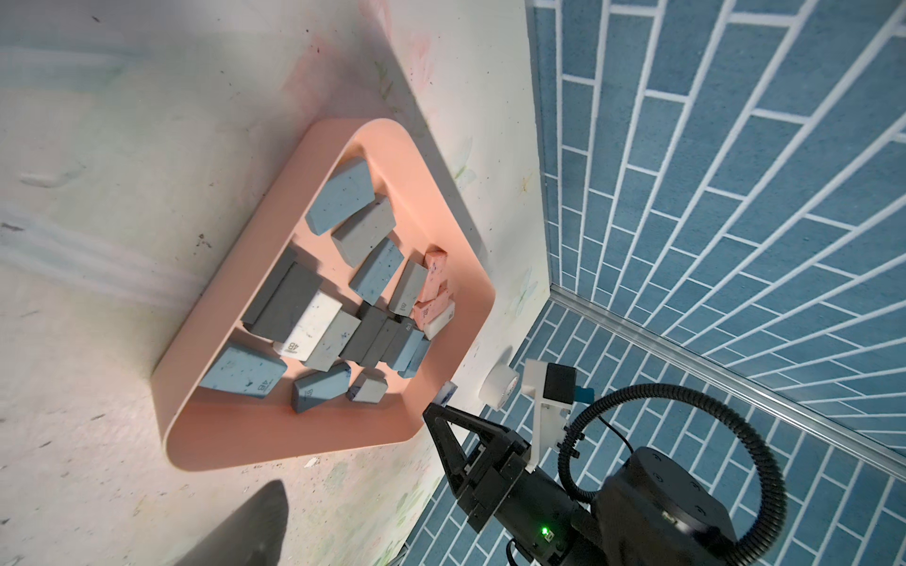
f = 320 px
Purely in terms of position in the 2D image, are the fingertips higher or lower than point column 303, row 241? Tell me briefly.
The fingertips are lower in the 2D image.
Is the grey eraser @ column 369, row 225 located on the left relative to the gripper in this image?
yes
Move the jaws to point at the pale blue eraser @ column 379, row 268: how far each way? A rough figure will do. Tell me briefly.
2 inches left and 0 inches up.
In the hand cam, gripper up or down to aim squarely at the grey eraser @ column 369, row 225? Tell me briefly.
In the picture, up.
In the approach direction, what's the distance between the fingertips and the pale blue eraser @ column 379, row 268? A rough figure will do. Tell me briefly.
Approximately 6 inches.
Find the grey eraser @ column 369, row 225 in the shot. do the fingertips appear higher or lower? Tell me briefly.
In the shot, the fingertips appear lower than the grey eraser @ column 369, row 225.
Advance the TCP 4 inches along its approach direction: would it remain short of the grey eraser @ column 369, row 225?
yes
